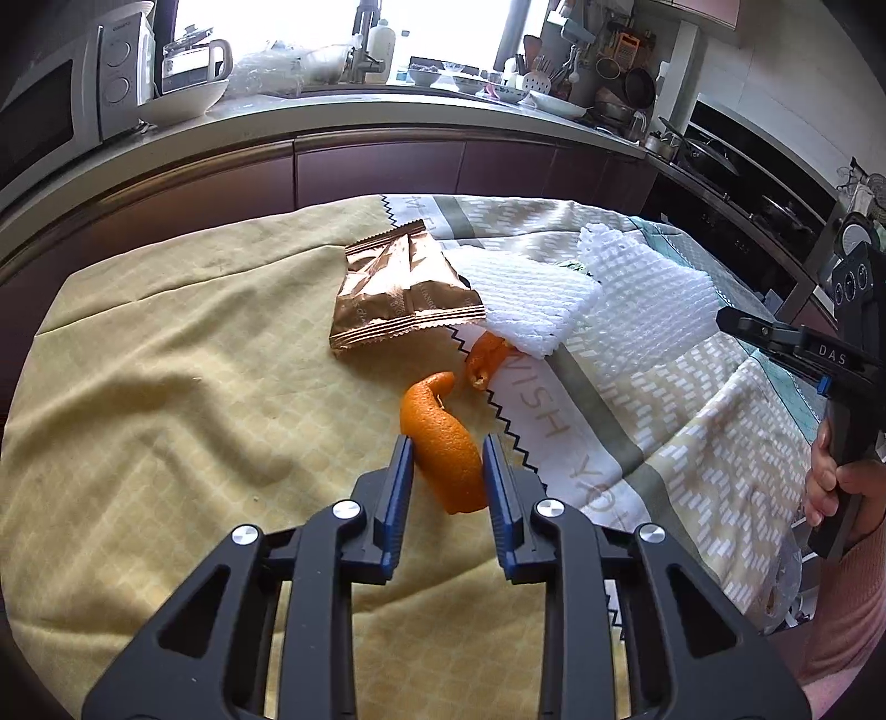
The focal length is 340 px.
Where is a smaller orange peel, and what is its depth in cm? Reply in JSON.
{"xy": [483, 355], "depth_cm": 18.2}
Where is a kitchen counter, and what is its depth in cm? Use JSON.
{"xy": [388, 105], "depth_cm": 42.8}
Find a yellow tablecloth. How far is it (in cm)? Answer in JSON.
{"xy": [166, 389], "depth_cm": 13.9}
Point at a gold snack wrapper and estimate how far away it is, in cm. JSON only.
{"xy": [395, 288], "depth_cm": 19.2}
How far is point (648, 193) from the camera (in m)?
1.14
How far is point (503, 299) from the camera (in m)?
0.18
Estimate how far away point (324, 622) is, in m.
0.04
